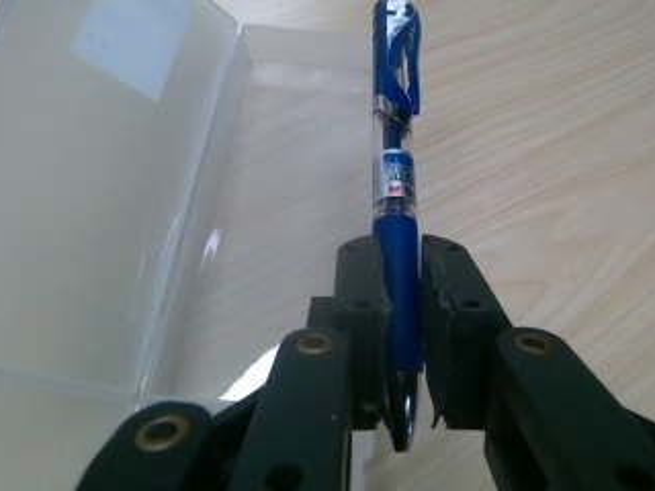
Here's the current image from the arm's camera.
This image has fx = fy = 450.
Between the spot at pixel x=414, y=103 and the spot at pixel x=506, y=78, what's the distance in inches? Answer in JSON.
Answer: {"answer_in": 5.0}
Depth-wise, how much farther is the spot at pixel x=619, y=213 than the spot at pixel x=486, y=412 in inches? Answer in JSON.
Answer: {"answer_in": 4.5}
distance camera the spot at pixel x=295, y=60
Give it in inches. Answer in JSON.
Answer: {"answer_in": 8.9}
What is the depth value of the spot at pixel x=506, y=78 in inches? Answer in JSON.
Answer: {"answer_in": 9.0}
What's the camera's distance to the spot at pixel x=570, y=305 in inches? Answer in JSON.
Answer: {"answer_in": 6.8}
